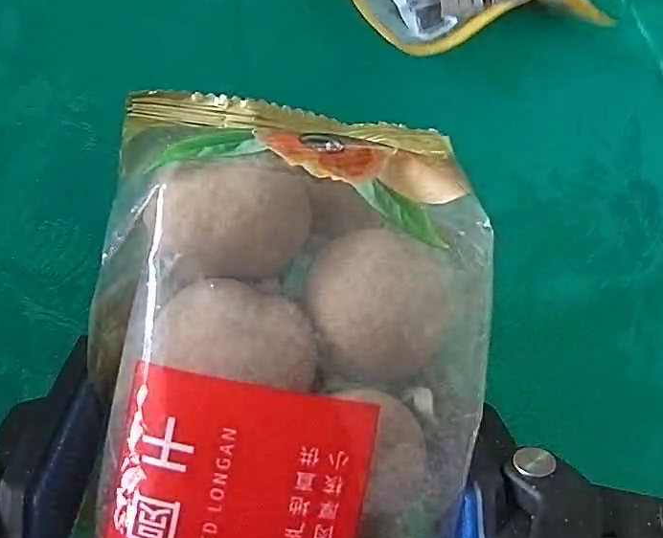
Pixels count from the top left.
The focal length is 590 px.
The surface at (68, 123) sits 167 mm from the camera.
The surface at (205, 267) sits 86 mm from the camera.
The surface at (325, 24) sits 213 mm from the camera.
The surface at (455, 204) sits 99 mm from the camera.
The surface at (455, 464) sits 89 mm from the camera.
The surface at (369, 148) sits 99 mm from the camera.
